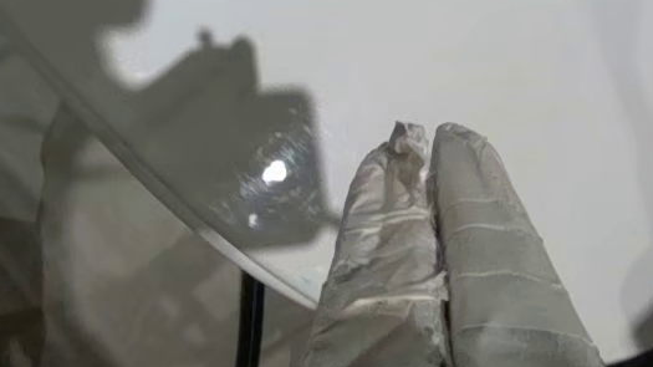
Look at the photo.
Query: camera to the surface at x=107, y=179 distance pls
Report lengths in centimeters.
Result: 73.7cm
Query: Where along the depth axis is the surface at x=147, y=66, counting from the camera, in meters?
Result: 0.284m
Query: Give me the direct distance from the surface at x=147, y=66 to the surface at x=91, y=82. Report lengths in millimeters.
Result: 20mm
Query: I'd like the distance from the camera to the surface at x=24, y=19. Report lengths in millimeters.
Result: 269mm
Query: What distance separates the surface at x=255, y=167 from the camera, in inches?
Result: 12.0in
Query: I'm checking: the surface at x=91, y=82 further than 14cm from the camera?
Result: yes
